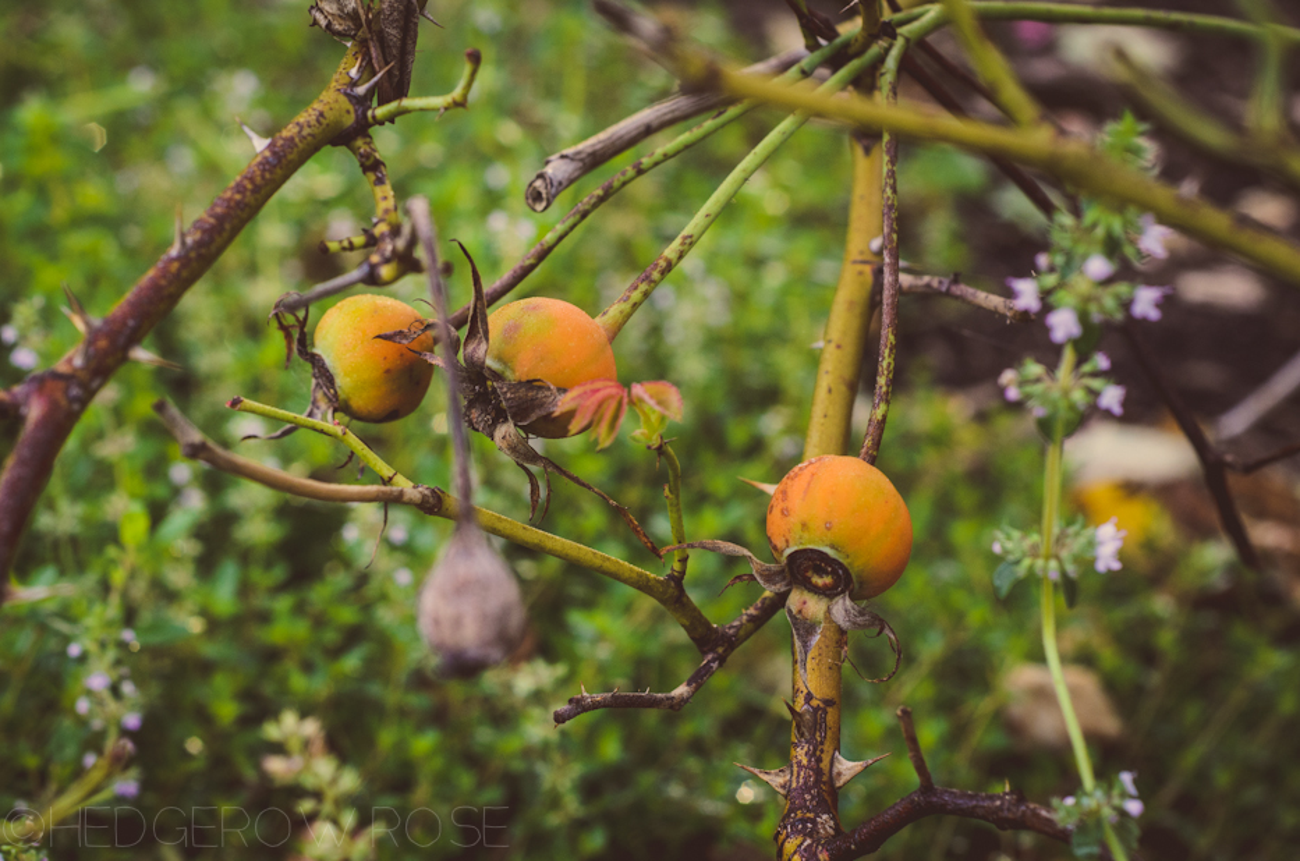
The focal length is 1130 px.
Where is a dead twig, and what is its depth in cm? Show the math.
Pixel: (633, 135)
Edge pixels: (524, 194), (803, 49)
Apparent size = √((803 − 524)² + (194 − 49)²) = 314 px
Actual size ≈ 5.3 cm
Distance = focal length × actual size ÷ apparent size = 1130 × 5.3 ÷ 314 = 19.1 cm
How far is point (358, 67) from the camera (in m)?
0.162
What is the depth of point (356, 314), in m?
0.177
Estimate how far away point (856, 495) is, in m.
0.163
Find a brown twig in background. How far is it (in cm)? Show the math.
Pixel: (888, 275)
Edge pixels: (871, 463), (900, 36)
Apparent size = √((900 − 871)² + (463 − 36)²) = 428 px
Actual size ≈ 6.6 cm
Distance = focal length × actual size ÷ apparent size = 1130 × 6.6 ÷ 428 = 17.4 cm
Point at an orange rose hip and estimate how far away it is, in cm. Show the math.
Pixel: (372, 358)
Edge pixels: (347, 298), (400, 417)
Apparent size = √((400 − 347)² + (417 − 298)²) = 130 px
Actual size ≈ 2.0 cm
Distance = focal length × actual size ÷ apparent size = 1130 × 2.0 ÷ 130 = 17.4 cm
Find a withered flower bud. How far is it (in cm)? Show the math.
Pixel: (471, 605)
Edge pixels: (468, 521), (473, 675)
Apparent size = √((473 − 468)² + (675 − 521)²) = 154 px
Actual size ≈ 1.8 cm
Distance = focal length × actual size ÷ apparent size = 1130 × 1.8 ÷ 154 = 13.2 cm
